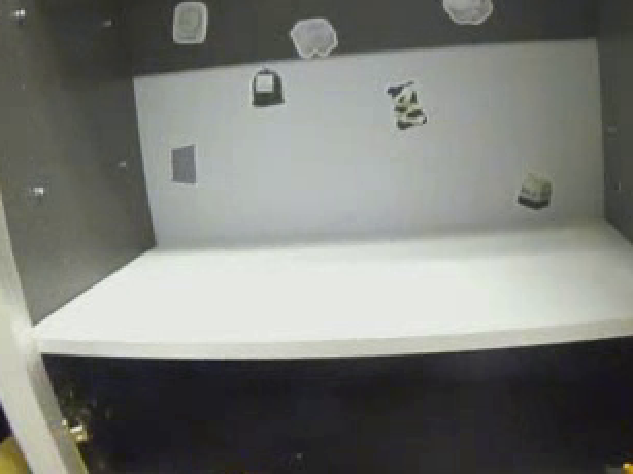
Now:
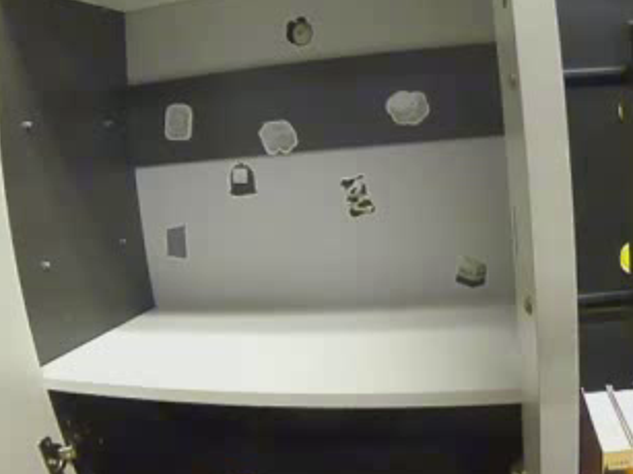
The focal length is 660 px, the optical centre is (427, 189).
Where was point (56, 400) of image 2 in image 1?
[52, 367]
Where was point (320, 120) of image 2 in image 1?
[361, 20]
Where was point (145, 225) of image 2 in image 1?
[144, 146]
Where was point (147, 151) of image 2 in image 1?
[149, 57]
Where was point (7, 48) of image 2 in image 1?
out of view
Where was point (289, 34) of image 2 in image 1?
out of view
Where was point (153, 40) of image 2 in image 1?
out of view
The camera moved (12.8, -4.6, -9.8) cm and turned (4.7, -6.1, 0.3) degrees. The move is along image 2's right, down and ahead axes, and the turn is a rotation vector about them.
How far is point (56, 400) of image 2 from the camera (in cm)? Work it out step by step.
In image 1: (52, 367)
Lens distortion: too large to triangulate
Depth ~ 56.3 cm
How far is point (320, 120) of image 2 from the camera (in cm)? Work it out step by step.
In image 1: (361, 20)
Lens distortion: too large to triangulate
Depth ~ 74.6 cm
